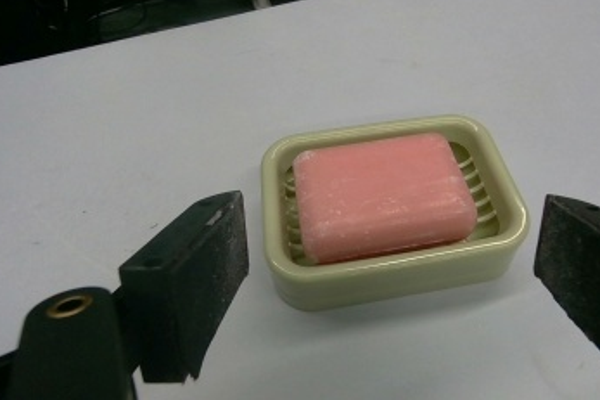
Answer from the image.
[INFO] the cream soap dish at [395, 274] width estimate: 0.12 m
